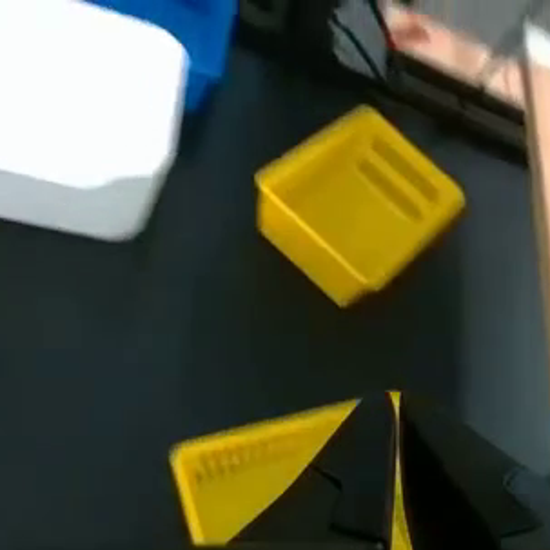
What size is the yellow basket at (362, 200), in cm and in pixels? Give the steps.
Actual size ≈ 12.4 cm
Edges: (297, 147), (411, 261)
Size in the image = sqrt((411 - 297)^2 + (261 - 147)^2) = 161 px
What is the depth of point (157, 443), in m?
0.360
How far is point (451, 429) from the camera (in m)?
0.088
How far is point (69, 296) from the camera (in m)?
0.379
